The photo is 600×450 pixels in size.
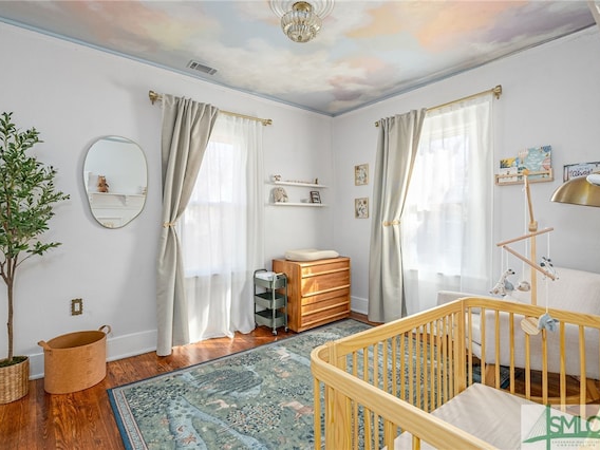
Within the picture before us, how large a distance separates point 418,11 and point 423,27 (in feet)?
0.77

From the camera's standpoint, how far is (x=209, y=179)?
3085 millimetres

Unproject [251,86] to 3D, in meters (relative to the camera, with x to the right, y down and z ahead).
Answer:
(-0.50, -1.44, 3.26)

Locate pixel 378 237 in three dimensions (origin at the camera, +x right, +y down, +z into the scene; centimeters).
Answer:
(87, 13, 352)

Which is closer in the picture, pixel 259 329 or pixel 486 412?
pixel 486 412

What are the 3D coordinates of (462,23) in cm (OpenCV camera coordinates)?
(115, -143, 228)

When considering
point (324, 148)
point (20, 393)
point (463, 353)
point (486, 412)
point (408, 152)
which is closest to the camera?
point (486, 412)

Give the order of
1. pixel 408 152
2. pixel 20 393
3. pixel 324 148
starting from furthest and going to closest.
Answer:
pixel 324 148 > pixel 408 152 > pixel 20 393

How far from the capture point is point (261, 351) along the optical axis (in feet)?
9.15

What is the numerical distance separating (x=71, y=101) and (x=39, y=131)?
33 centimetres

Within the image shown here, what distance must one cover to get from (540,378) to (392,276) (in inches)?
56.0

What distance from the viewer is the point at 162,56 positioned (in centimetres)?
265

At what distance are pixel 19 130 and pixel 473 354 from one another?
3.64m

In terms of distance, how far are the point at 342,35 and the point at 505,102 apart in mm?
1563

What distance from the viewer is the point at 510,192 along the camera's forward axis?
109 inches

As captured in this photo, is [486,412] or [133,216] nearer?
[486,412]

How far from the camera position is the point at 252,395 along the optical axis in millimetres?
2088

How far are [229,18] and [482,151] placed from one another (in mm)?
2384

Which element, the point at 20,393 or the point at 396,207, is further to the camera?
the point at 396,207

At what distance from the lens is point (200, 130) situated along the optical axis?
9.60 feet

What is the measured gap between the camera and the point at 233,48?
252 centimetres

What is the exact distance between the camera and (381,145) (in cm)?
353

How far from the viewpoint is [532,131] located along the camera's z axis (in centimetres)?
265
